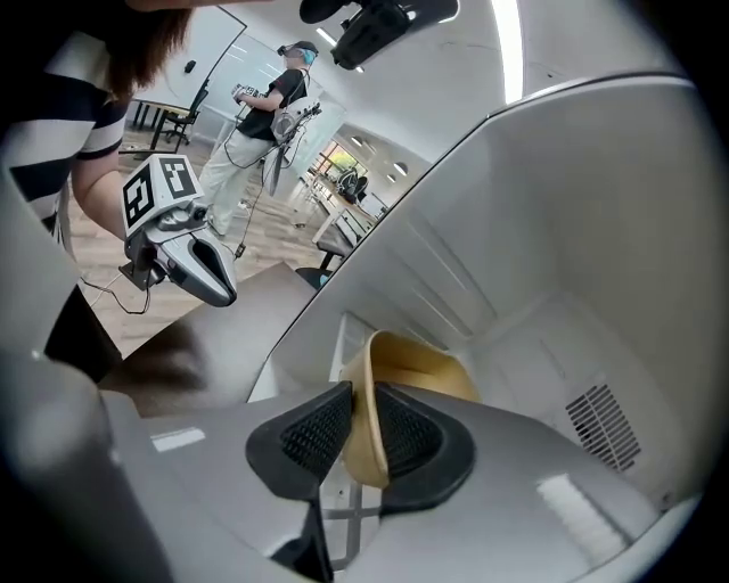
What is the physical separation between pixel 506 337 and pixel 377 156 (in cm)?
472.2

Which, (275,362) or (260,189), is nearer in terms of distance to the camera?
(275,362)

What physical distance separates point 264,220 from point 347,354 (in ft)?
8.181

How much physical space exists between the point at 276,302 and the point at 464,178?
447mm

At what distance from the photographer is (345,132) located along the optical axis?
364.7cm

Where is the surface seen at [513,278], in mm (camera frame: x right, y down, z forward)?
(169, -16, 160)

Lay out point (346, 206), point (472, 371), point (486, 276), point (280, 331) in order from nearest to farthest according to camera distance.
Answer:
point (486, 276) → point (472, 371) → point (280, 331) → point (346, 206)

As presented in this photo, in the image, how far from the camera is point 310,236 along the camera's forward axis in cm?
258.6

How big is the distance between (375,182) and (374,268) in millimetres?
4340

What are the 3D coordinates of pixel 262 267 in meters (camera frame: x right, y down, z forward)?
(-0.965, -0.242, 1.485)

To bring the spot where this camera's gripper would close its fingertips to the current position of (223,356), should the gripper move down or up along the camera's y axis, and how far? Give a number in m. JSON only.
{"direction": "down", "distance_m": 0.062}

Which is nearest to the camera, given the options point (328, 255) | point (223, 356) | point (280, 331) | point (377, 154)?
point (223, 356)

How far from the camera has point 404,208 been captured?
13.9cm

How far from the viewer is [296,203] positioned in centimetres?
318.1

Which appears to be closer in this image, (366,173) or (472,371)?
(472,371)

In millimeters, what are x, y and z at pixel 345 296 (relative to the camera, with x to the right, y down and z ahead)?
(-20, 5, 186)

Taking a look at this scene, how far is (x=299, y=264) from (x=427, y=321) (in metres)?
1.925

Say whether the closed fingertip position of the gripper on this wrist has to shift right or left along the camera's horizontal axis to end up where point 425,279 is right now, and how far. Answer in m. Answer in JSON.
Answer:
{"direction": "right", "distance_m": 0.069}

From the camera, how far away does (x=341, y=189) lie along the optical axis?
7.464 ft

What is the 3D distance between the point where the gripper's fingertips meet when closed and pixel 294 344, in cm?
16.1

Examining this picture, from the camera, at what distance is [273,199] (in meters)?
2.591

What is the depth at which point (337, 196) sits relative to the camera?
217.4cm

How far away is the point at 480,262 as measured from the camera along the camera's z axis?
0.155m

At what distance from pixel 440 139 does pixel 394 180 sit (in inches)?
53.73

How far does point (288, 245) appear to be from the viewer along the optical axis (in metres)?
2.016

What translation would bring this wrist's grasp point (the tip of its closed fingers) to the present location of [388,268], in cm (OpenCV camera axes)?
(3.1, -7.7, 6.0)
